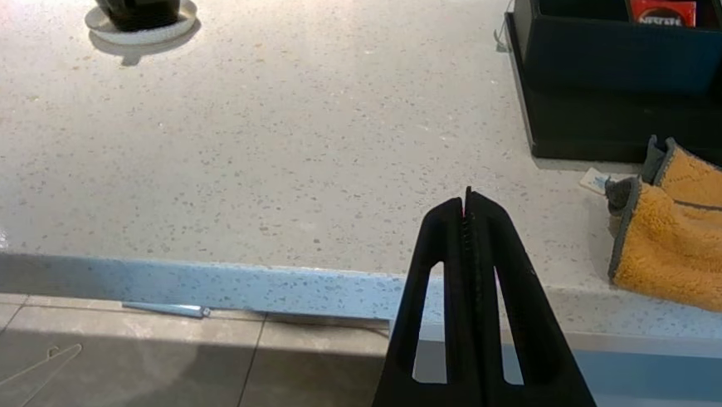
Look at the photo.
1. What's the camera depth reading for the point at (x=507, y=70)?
Approx. 45.6cm
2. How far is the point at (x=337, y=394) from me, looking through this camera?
Approx. 111.7cm
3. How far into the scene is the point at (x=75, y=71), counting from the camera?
Approx. 48.2cm
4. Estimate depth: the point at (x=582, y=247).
Approx. 29.8cm
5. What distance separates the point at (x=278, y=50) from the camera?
Approx. 49.8cm
